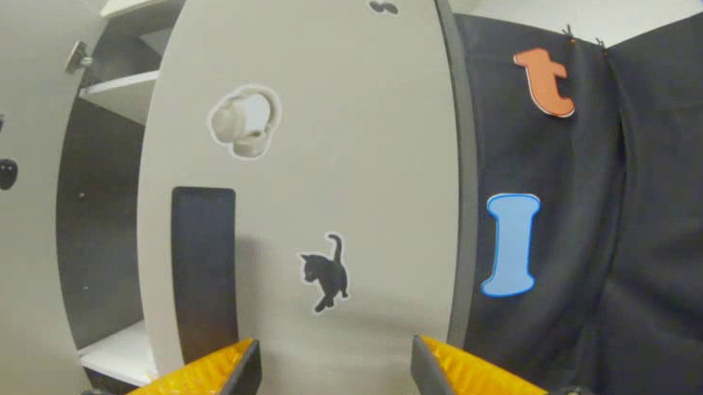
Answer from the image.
the point at (510, 38) camera range	78.3 cm
lens-to-point at (143, 111) distance	41.8 cm
the point at (126, 154) camera range	43.8 cm
the point at (489, 380) depth	9.0 cm
farther item, the point at (95, 161) vs the point at (473, 183)	the point at (95, 161)
distance camera to the point at (540, 307)	72.8 cm
